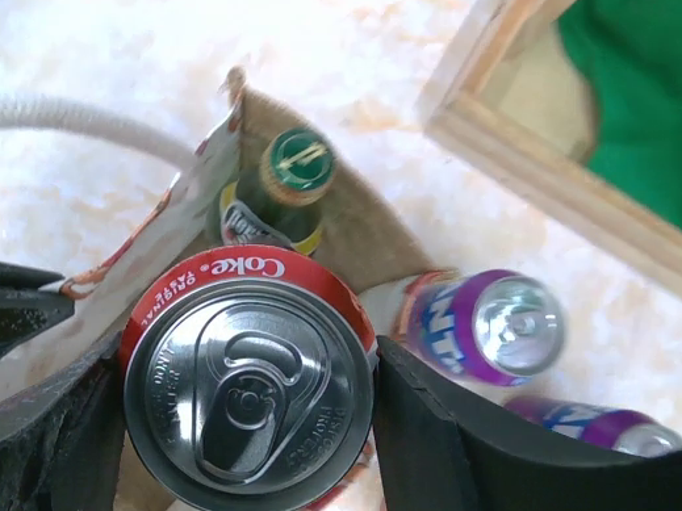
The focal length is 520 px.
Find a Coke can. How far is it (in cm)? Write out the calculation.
Pixel: (250, 346)
Endpoints: (125, 381), (372, 381)
Size in the image = 372 − 125 = 247 px
Real size ≈ 5.5 cm
Depth = focal length × real size / size in the image = 520 × 5.5 / 247 = 11.6 cm
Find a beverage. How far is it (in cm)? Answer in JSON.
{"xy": [630, 431], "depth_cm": 27.4}
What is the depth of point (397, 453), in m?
0.11
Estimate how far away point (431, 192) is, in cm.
40.2
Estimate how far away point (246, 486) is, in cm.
11.4
